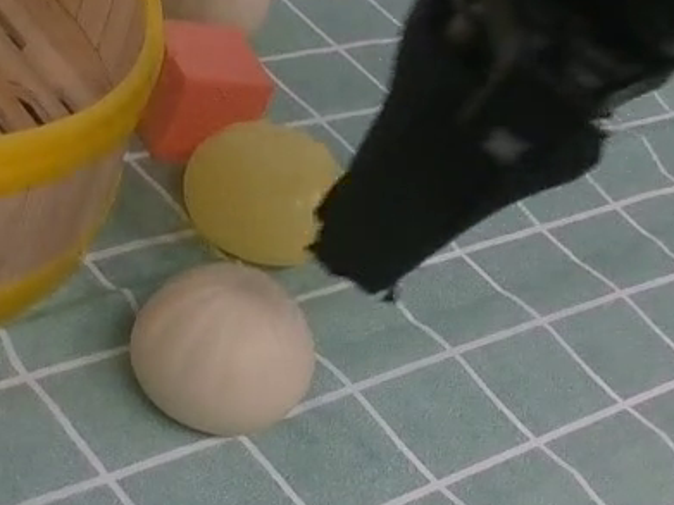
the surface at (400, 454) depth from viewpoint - 0.461 metres
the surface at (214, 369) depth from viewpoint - 0.415 metres
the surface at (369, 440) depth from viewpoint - 0.460 metres
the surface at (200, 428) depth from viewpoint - 0.429 metres
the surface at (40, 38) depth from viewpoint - 0.501 metres
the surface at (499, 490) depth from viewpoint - 0.467 metres
